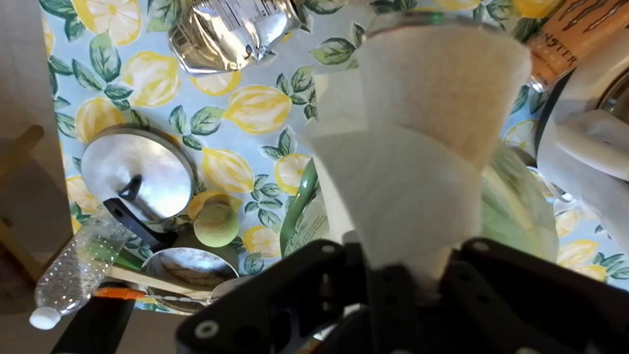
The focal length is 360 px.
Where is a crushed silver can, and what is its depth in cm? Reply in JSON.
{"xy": [223, 36], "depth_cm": 40.5}
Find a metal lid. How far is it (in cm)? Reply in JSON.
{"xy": [136, 168], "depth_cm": 50.9}
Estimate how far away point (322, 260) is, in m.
0.113
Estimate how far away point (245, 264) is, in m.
0.667
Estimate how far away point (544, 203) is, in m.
0.328
